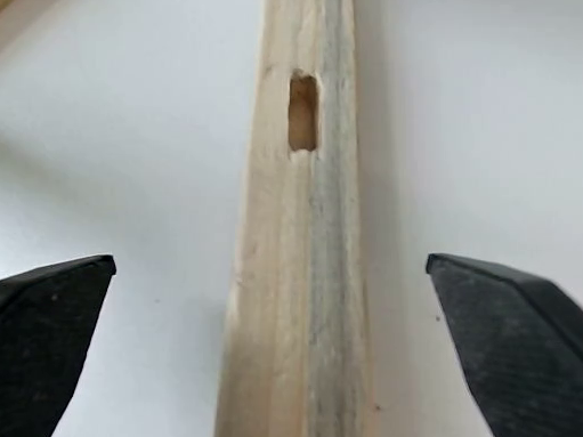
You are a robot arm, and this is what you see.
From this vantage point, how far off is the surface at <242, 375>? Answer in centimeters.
7.8 cm
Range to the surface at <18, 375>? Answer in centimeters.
6.0 cm
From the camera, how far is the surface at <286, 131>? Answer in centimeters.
10.9 cm
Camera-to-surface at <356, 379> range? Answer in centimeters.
7.6 cm
